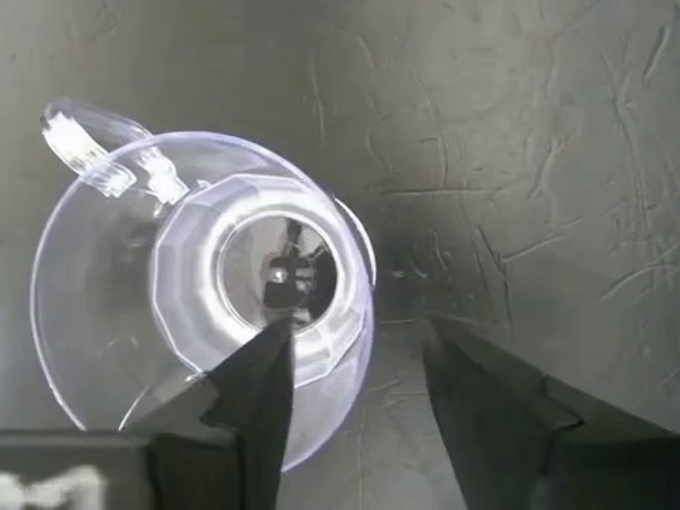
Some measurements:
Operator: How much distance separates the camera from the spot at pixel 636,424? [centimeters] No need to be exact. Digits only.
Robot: 6
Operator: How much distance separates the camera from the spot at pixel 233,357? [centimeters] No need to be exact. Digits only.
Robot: 8
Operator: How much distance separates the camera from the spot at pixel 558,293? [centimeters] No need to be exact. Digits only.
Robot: 16
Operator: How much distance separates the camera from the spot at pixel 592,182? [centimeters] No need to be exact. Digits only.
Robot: 16
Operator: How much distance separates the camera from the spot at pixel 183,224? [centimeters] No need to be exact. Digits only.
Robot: 15
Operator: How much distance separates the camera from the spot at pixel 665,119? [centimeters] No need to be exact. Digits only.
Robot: 15
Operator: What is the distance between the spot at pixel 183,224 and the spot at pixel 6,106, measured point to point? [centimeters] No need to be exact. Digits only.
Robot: 11
